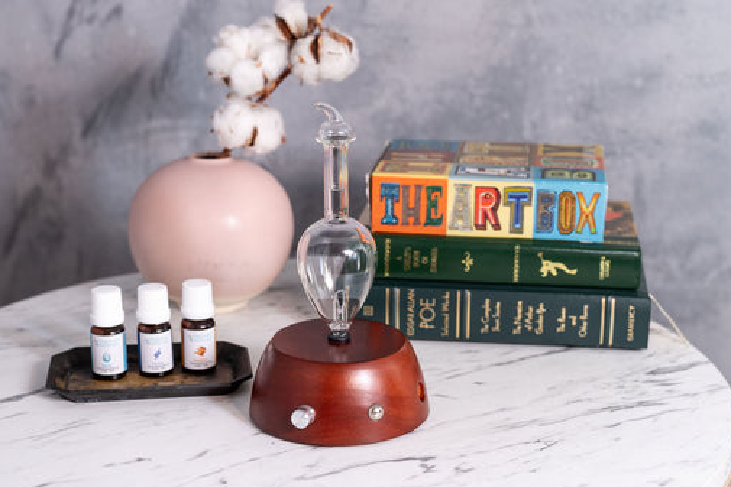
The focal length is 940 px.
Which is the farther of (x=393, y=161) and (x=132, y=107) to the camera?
(x=132, y=107)

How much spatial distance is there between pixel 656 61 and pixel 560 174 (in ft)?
1.10

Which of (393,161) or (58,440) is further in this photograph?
(393,161)

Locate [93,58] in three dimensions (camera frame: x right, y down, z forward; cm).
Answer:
(-42, -29, 145)

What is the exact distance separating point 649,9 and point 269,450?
0.84 metres

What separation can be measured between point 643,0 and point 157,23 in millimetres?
708

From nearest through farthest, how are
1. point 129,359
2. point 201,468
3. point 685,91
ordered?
1. point 201,468
2. point 129,359
3. point 685,91

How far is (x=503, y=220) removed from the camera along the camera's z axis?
1100 millimetres

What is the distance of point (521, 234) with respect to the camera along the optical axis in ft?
3.61

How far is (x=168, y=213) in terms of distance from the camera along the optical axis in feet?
3.72

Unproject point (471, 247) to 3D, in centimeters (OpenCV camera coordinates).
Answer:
(12, 1, 108)

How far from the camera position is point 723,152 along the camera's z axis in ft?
4.42

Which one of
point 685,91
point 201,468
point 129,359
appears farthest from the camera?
point 685,91

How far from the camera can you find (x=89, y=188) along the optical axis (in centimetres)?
151

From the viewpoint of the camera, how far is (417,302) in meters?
1.10

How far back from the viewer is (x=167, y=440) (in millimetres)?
857

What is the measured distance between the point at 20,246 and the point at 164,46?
415mm

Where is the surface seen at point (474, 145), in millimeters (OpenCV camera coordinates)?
(145, -131, 1263)

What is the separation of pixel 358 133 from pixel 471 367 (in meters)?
0.51

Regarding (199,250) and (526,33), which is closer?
(199,250)

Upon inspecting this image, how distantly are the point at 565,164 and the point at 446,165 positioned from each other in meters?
0.14

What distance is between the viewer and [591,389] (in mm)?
973

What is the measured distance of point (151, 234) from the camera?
115 centimetres
